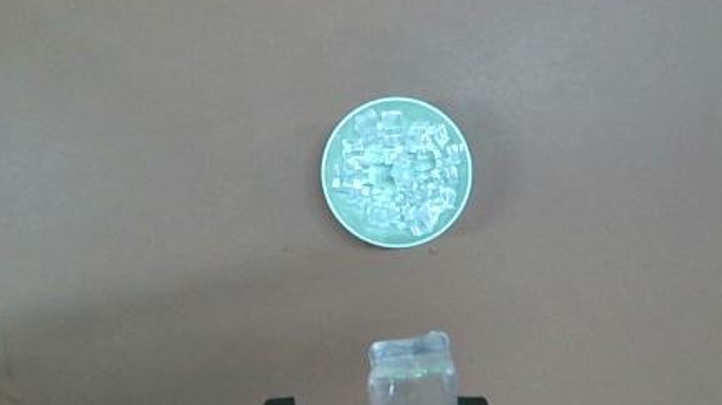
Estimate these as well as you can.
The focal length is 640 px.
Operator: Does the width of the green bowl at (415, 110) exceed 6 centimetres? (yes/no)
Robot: yes
